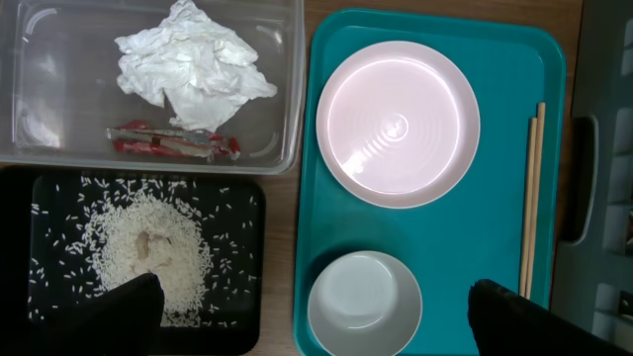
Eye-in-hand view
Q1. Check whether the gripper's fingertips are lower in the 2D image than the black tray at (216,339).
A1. no

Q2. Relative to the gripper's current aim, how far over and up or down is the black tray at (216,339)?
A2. left 116 mm, then down 254 mm

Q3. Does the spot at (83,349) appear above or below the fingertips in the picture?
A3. below

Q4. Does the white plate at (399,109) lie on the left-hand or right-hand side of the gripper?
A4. right

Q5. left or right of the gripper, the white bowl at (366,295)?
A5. right

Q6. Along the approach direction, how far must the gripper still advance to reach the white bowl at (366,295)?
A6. around 207 mm

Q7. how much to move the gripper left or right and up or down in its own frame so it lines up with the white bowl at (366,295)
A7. right 58 mm, then down 215 mm

